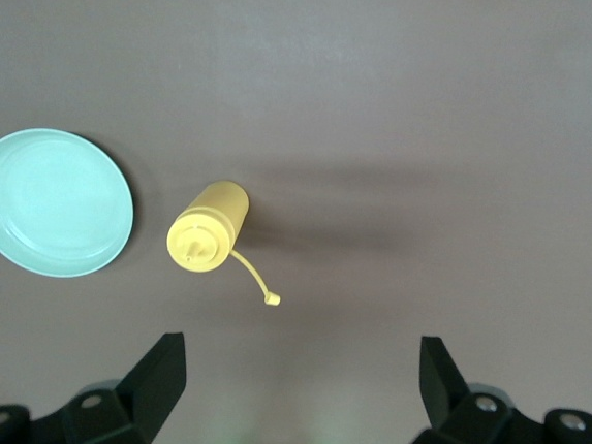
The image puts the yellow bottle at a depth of 38.7 centimetres.
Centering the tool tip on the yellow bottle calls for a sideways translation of 11.3 centimetres to the left.
